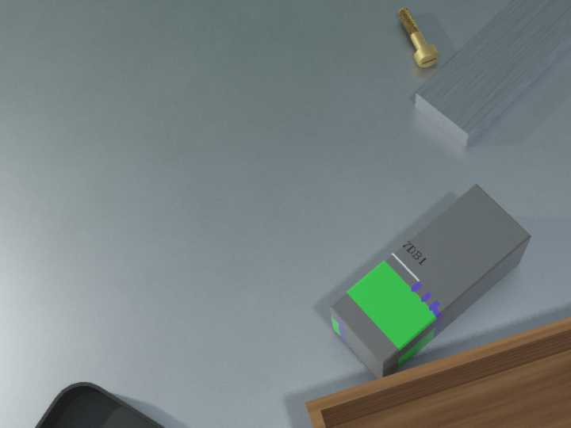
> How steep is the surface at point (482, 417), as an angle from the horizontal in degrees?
0
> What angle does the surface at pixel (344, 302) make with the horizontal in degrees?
1
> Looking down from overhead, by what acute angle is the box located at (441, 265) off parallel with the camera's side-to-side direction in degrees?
40
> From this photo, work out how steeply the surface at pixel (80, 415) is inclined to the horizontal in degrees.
0
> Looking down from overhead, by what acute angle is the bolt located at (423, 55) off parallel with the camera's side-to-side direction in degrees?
69
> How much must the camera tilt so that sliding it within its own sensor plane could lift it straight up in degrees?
67
